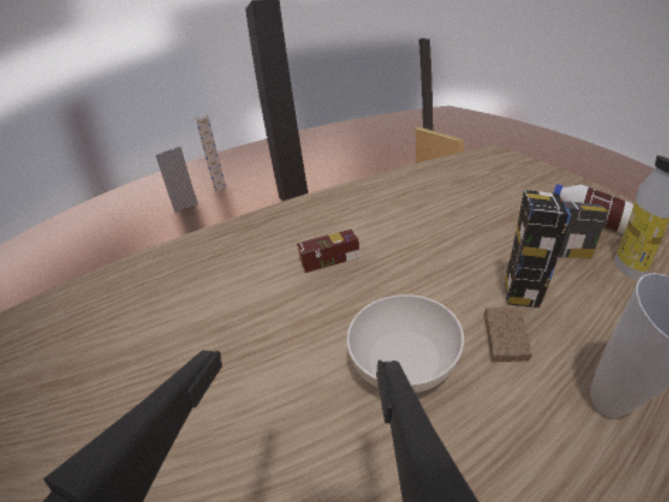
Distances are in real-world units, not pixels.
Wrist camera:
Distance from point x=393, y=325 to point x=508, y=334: 115 mm
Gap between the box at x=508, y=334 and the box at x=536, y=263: 13 mm
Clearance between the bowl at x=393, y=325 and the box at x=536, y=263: 89 mm
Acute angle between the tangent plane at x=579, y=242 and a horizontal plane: 90°
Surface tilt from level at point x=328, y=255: 89°
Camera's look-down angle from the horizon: 34°
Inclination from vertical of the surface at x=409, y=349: 90°
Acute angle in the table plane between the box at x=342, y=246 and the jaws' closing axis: 19°
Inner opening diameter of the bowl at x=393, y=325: 94 mm
